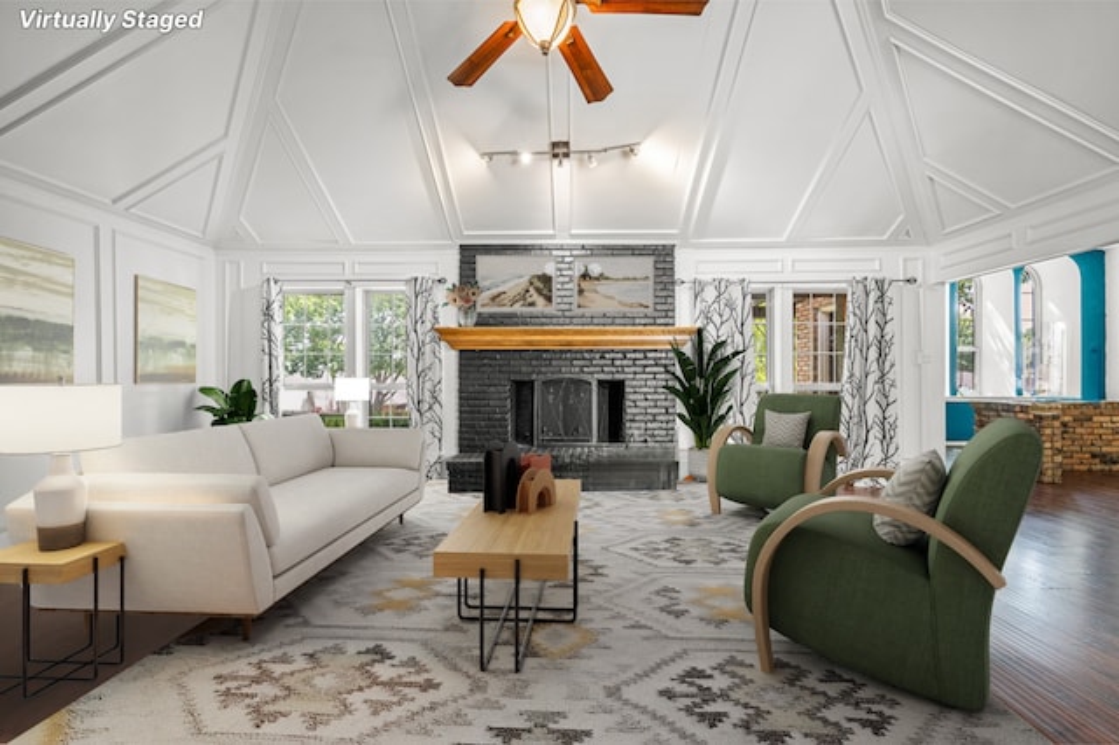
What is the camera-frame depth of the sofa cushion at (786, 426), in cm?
450.4
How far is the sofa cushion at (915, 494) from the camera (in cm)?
202.7
